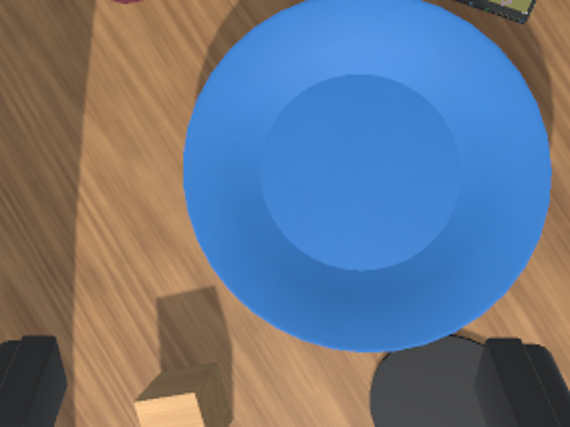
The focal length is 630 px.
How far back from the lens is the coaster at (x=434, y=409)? 41.9cm
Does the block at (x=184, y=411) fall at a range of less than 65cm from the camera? yes
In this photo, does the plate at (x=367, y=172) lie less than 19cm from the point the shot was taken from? no
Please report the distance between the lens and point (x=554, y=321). 39.6cm
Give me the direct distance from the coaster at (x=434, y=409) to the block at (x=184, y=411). 16.1cm
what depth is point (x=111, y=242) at 45.0cm
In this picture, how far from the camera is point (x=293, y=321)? 40.9cm
